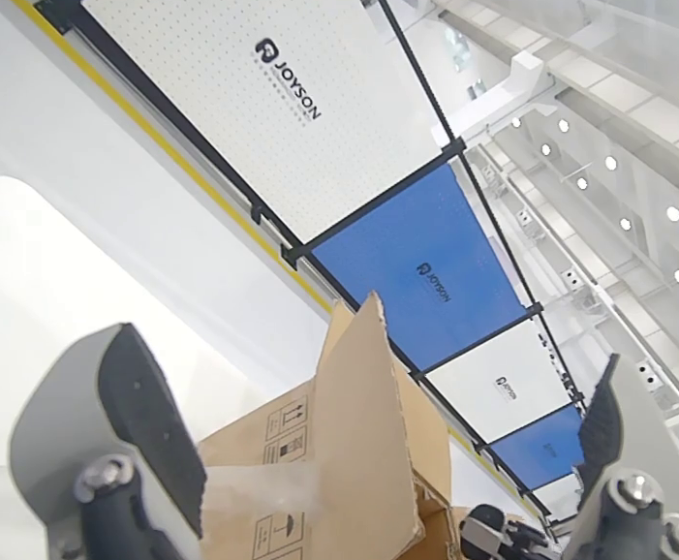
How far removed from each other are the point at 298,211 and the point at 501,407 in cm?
244.4

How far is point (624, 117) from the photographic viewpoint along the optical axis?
811.5cm

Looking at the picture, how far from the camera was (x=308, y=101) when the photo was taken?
7.503ft

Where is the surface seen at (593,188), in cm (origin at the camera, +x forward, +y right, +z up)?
(900.2, 502.9, 183.2)

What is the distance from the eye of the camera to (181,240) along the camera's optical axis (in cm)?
192.0

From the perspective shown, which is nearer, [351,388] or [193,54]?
[351,388]

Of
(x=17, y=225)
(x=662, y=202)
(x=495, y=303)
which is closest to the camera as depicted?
(x=17, y=225)

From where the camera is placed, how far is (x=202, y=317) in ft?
5.765

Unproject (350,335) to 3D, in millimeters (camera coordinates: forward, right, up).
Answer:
(405, 10, -49)

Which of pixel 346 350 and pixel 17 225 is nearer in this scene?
pixel 346 350

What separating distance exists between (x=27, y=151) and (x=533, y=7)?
414.42 inches

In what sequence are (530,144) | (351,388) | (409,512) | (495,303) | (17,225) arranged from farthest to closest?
(530,144) > (495,303) > (17,225) > (351,388) > (409,512)

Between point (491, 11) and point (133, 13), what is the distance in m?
9.958

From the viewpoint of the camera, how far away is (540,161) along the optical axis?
964.1 centimetres

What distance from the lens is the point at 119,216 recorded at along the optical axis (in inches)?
65.77

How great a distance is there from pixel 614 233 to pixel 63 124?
935.9cm

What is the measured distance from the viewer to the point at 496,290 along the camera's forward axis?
9.968 ft

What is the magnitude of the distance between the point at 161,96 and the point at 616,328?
26.783ft

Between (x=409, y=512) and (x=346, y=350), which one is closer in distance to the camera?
(x=409, y=512)

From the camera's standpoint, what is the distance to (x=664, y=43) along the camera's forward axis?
7.313m

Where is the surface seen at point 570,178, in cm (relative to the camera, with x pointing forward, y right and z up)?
(920.7, 465.9, 204.9)

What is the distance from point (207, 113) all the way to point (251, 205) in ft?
1.782

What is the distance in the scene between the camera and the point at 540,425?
397.7cm
